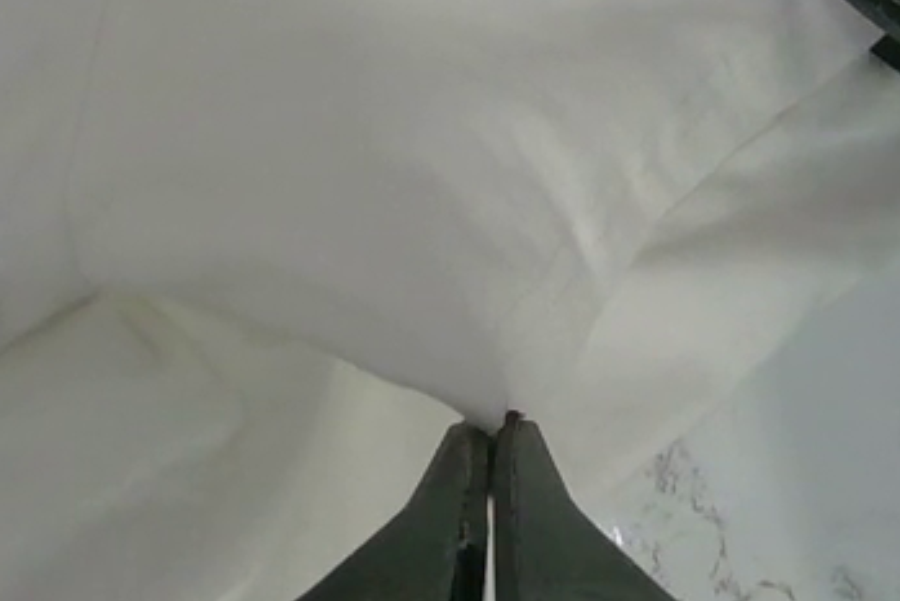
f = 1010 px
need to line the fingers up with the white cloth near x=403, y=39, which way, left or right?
Left.
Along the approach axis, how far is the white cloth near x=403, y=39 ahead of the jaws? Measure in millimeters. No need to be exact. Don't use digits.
Seventy-three millimetres.
